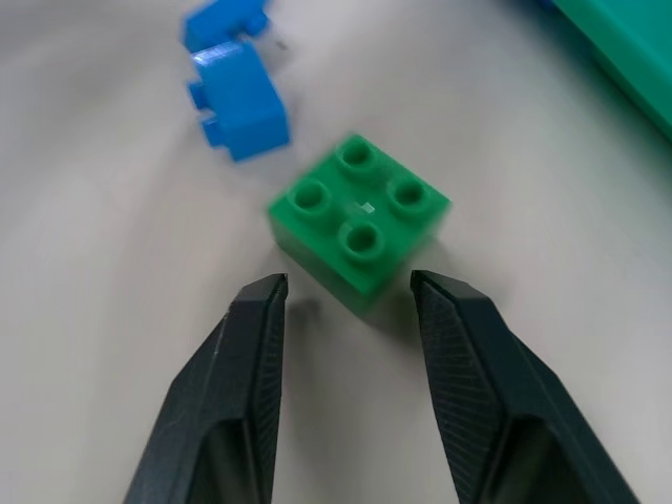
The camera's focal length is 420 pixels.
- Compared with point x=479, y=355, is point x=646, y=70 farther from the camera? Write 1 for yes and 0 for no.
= 1
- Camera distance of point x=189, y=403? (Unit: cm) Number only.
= 6.1
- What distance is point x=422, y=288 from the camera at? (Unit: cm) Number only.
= 9.0
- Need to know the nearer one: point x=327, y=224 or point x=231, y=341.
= point x=231, y=341
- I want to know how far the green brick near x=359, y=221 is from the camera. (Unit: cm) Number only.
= 9.0
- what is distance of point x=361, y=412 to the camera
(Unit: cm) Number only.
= 9.1
